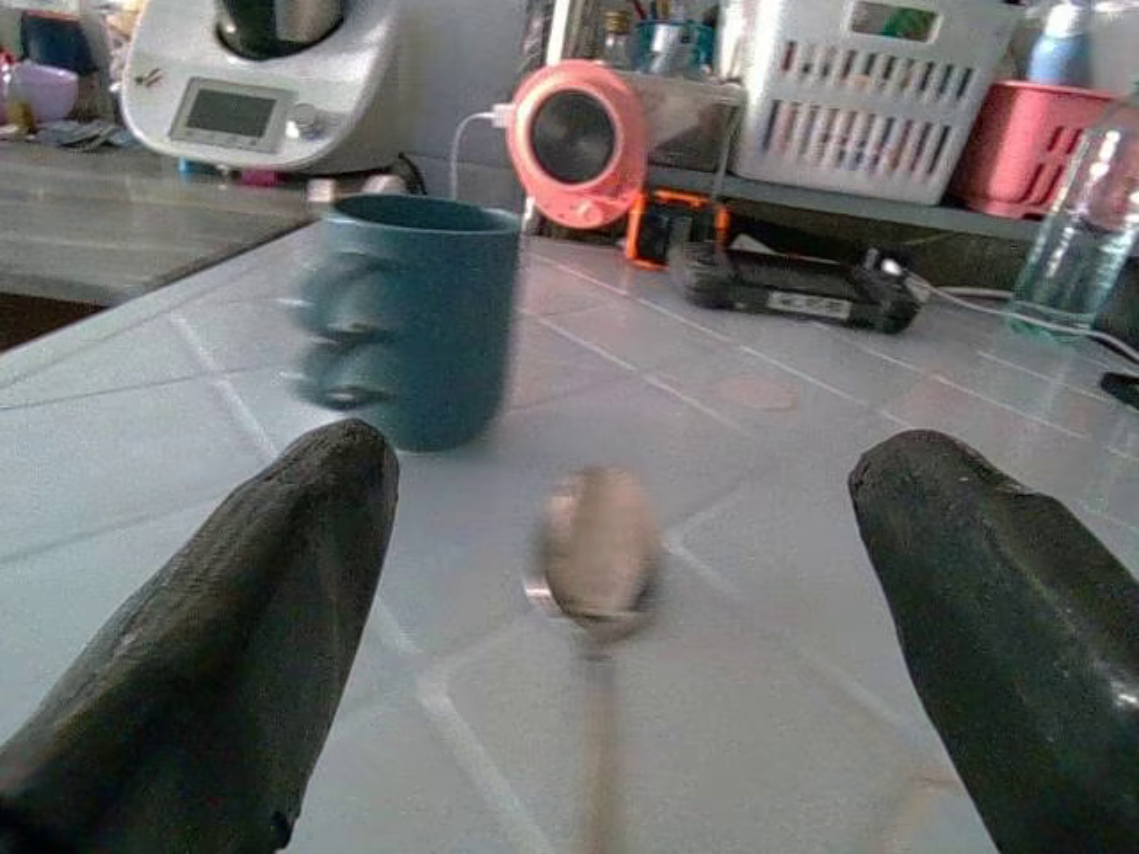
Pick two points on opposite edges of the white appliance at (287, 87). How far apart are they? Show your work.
Physical size ≈ 30.0 cm
Edges: (123, 87), (399, 87)
Size in the image = 399 - 123 = 276 px
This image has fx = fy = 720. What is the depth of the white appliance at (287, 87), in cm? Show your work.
Distance from the camera = focal length * physical size / size in the image = 720 * 30.0 / 276 = 78.3 cm
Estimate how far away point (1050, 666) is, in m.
0.063
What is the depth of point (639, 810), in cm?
15.7
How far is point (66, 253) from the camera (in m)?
0.487
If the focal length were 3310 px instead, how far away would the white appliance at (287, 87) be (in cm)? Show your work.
Distance from the camera = focal length * physical size / size in the image = 3310 * 30.0 / 276 = 359.8 cm
